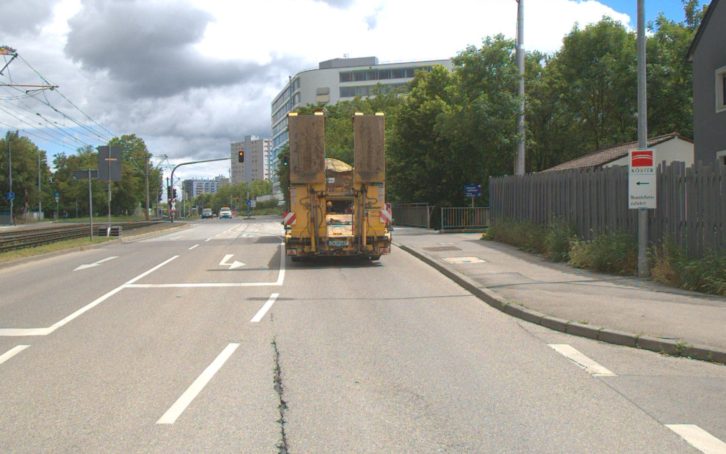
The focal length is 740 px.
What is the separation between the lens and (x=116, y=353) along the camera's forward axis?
7.76 m

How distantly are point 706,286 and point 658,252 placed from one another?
1.56 meters

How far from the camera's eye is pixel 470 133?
33.4 meters

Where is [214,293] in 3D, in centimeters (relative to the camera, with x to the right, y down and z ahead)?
(-258, 110, 1294)

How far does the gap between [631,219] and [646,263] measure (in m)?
1.19

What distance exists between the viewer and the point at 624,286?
1183cm

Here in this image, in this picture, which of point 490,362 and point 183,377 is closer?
point 183,377

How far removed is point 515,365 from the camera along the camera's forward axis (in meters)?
7.19

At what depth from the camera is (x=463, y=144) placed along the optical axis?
118 feet

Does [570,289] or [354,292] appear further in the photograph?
[354,292]

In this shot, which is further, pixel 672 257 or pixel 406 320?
pixel 672 257

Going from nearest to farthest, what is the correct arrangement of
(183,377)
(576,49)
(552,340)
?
(183,377), (552,340), (576,49)

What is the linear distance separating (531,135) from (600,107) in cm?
761

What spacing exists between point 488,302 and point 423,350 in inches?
146

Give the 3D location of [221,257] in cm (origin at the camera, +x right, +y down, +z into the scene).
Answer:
(-413, 83, 2170)

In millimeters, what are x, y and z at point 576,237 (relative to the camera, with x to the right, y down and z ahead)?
(4584, 213, 15932)

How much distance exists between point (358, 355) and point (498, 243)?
14951 mm

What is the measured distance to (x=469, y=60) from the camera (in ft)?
108

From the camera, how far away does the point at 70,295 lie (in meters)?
12.6

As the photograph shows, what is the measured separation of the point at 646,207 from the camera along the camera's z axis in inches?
505

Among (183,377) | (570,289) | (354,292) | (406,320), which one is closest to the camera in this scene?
(183,377)

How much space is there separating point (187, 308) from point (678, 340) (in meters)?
6.69

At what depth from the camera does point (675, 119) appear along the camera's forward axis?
3600cm
